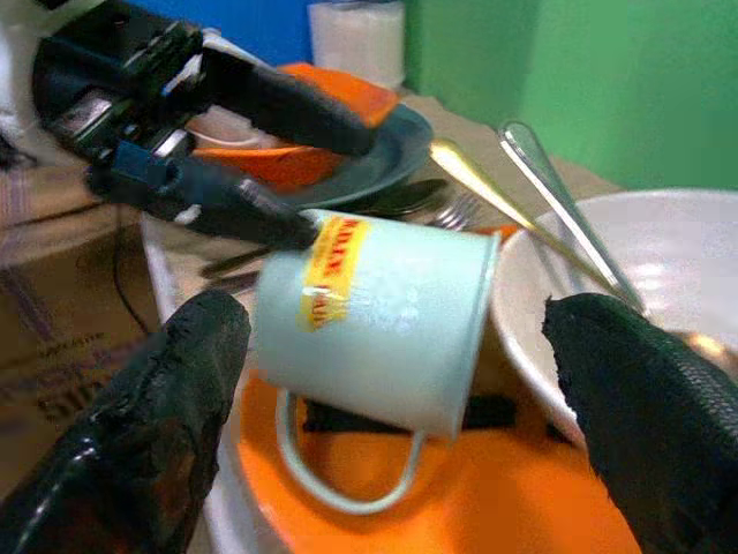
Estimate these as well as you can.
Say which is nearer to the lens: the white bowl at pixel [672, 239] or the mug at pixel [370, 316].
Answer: mug
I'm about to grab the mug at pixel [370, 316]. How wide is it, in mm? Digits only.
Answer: 72
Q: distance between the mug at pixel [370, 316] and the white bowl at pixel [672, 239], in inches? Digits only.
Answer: 5.8
